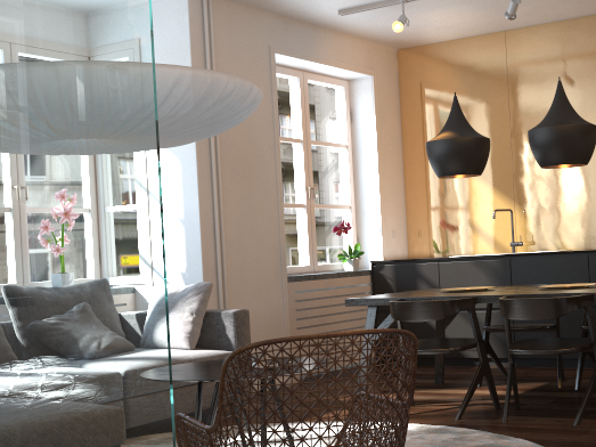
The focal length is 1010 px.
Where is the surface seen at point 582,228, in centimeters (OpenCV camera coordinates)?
(234, 4, 817)

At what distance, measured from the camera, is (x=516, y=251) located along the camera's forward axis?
8513 mm

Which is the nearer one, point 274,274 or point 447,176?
point 447,176

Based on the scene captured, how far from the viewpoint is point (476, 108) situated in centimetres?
873

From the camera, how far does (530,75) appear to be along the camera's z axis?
27.7ft

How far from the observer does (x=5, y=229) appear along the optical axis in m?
2.63

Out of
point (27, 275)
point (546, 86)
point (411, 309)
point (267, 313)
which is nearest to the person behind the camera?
point (27, 275)

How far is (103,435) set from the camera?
2.43m

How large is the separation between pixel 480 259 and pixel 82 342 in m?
5.84

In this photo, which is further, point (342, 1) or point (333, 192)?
point (333, 192)

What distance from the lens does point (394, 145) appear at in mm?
9040

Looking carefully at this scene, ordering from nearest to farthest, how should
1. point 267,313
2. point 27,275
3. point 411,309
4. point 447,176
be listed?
1. point 27,275
2. point 411,309
3. point 447,176
4. point 267,313

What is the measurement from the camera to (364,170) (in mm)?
8836

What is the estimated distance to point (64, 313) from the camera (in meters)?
2.50

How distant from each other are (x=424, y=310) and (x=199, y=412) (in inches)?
62.4

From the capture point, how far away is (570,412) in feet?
18.2

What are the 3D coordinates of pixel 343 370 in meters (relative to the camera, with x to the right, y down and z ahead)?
(0.14, 0.45, 3.05)

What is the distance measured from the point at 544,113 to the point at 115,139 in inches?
256

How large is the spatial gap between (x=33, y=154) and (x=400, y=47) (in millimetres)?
6858

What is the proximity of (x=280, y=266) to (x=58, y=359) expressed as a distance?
198 inches

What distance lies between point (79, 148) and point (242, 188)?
4.74 m

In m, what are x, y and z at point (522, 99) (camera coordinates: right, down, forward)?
(1.90, -1.05, 8.48)

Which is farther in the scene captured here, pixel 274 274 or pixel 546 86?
pixel 546 86
